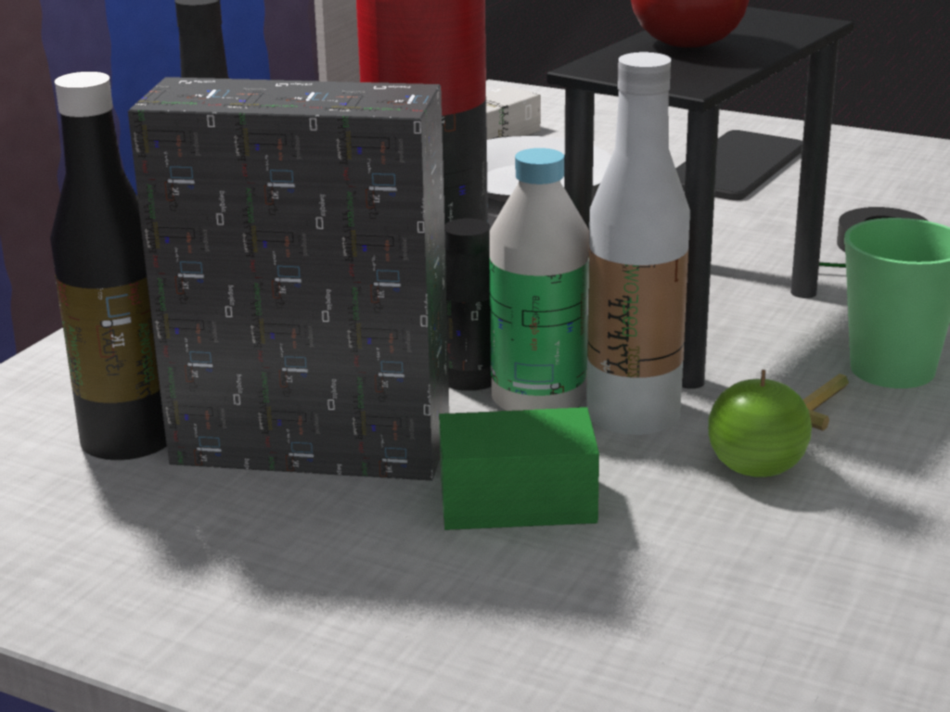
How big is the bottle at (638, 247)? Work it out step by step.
True size: about 23.5 cm
Edge pixels: (632, 434), (645, 53)
Apparent size = sqrt((645 - 632)^2 + (434 - 53)^2) = 381 px
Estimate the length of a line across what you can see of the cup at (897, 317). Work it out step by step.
True size: about 11.5 cm
Edge pixels: (897, 218), (897, 387)
Apparent size = 387 - 218 = 169 px
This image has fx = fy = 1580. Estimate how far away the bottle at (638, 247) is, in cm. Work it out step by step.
Depth = focal length * true size / apparent size = 1580 * 23.5 / 381 = 97.5 cm
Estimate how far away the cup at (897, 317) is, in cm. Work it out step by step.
Depth = focal length * true size / apparent size = 1580 * 11.5 / 169 = 107.5 cm
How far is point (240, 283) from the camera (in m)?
0.901
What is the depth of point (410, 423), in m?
0.925
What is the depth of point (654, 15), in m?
1.017
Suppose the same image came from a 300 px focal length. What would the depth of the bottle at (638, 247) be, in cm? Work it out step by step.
Depth = focal length * true size / apparent size = 300 * 23.5 / 381 = 18.5 cm
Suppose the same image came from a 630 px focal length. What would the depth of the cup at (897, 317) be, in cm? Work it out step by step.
Depth = focal length * true size / apparent size = 630 * 11.5 / 169 = 42.9 cm
